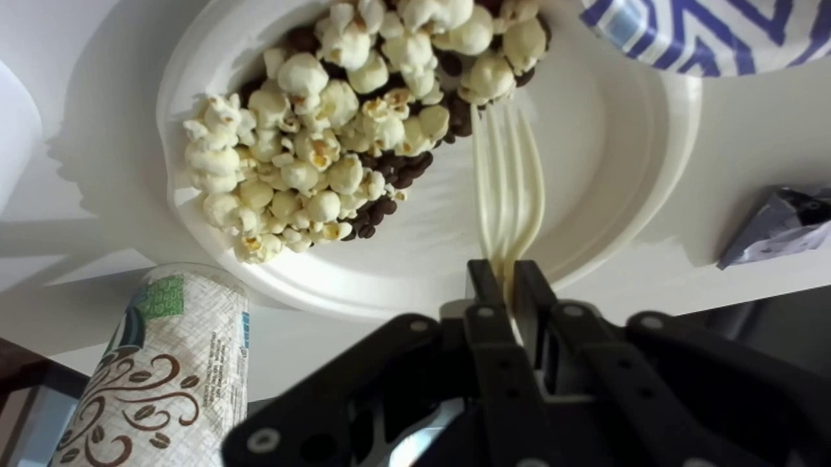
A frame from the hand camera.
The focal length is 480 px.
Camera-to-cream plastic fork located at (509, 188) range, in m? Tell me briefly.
Close to 0.170 metres.
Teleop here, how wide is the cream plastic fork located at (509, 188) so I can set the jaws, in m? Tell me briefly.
0.024 metres, roughly.
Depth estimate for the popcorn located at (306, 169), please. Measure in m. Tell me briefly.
Somewhere near 0.181 metres.
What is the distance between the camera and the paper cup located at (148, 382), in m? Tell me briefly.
Its depth is about 0.211 metres.
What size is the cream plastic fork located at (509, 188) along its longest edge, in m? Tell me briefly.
Around 0.059 metres long.
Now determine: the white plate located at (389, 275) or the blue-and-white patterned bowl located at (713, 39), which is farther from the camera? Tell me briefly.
The white plate is the more distant one.
